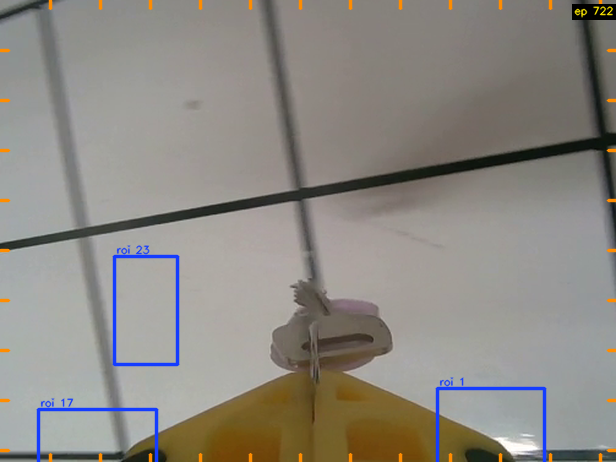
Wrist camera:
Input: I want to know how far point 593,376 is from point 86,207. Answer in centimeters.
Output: 20.2 cm
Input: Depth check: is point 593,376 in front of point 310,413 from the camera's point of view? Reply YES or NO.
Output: NO
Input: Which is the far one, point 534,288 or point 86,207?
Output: point 86,207
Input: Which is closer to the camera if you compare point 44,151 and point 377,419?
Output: point 377,419
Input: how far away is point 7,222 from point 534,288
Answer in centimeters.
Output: 22.1 cm
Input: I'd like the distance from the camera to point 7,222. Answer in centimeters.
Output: 21.8 cm
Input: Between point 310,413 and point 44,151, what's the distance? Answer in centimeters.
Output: 18.9 cm
